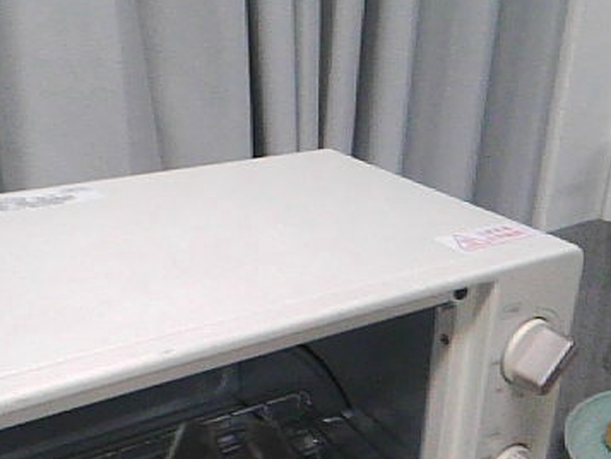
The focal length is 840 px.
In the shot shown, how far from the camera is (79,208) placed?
0.439 metres

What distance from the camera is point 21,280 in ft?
1.150

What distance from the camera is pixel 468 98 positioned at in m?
0.865

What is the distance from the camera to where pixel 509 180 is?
37.59 inches

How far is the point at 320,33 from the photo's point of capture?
0.763 metres

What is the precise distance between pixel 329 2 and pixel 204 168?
290 mm

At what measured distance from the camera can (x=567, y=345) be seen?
417mm

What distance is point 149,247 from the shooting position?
0.396m

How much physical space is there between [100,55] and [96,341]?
0.372 meters

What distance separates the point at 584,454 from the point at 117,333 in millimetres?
405

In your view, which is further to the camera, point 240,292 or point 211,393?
point 211,393

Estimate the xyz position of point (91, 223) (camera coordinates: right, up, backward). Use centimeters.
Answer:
(-10.9, 0.3, -42.2)

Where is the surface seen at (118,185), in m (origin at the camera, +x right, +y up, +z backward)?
(-0.108, 0.025, -0.480)

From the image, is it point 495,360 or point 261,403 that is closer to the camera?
point 495,360

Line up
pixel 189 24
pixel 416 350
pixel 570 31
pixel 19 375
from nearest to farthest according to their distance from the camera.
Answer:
pixel 19 375 → pixel 416 350 → pixel 189 24 → pixel 570 31

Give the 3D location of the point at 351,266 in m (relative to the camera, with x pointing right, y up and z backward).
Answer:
(0.021, -0.017, -0.388)

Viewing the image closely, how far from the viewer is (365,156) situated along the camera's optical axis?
2.749 feet

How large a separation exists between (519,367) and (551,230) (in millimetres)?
643

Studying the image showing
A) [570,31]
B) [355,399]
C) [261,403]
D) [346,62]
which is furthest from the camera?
[570,31]

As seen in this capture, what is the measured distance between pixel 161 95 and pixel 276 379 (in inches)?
10.73

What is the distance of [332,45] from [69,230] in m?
0.410

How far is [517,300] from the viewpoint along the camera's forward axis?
414mm

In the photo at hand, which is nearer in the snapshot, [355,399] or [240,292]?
[240,292]
